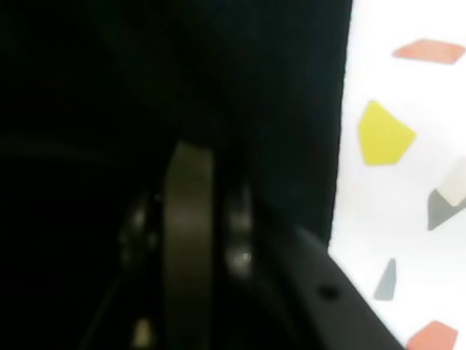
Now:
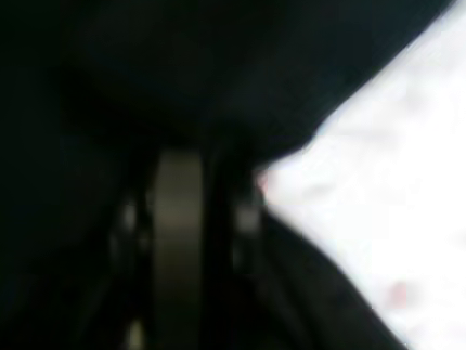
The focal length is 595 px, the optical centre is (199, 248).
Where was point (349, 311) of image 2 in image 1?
on the gripper
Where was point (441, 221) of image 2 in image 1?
out of view
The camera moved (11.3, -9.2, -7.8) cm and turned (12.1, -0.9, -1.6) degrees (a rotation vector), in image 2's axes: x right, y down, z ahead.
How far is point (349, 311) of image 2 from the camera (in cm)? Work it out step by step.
Same point in image 1: it moves with the camera, so can't triangulate
Depth ~ 8.0 cm
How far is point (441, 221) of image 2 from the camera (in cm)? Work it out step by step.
Same point in image 1: out of view, so can't triangulate
Depth ~ 20.5 cm
